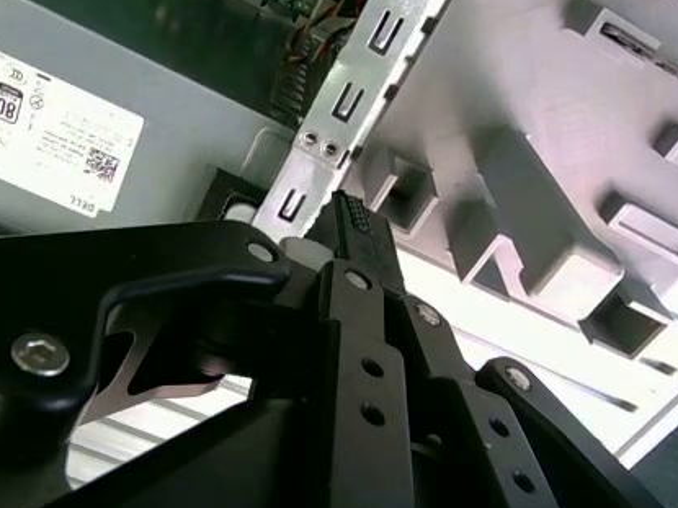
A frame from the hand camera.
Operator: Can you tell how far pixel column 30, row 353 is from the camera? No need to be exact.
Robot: about 7cm
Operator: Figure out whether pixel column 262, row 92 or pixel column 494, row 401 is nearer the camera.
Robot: pixel column 494, row 401
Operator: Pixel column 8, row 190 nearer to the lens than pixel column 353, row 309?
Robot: no
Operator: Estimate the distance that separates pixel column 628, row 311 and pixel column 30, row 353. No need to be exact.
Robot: about 40cm
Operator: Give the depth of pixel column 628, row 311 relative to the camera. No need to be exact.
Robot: about 41cm
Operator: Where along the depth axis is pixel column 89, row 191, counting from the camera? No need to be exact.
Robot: about 22cm
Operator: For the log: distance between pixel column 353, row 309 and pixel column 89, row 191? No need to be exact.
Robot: about 14cm
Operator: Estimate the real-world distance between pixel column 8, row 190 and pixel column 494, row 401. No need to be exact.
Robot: about 18cm
